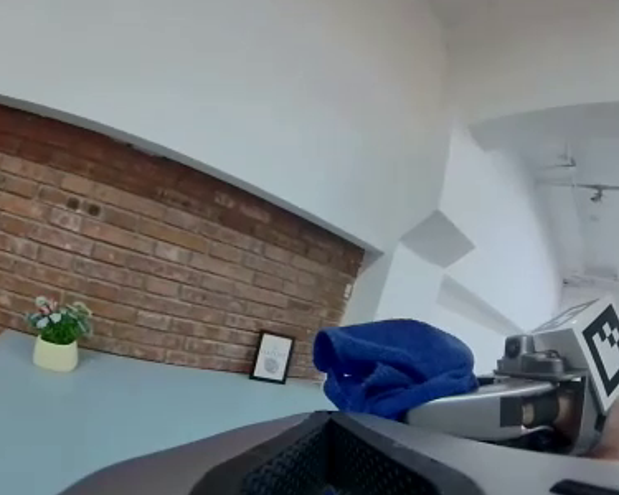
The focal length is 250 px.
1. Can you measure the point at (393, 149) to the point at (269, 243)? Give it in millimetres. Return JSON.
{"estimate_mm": 691}
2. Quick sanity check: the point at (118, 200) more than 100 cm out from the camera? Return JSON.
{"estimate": false}
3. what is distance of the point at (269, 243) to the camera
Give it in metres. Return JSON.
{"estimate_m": 0.968}
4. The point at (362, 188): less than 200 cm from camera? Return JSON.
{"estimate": true}
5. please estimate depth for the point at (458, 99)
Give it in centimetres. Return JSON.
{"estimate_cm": 109.6}
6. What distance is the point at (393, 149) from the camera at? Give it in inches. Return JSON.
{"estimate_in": 42.4}
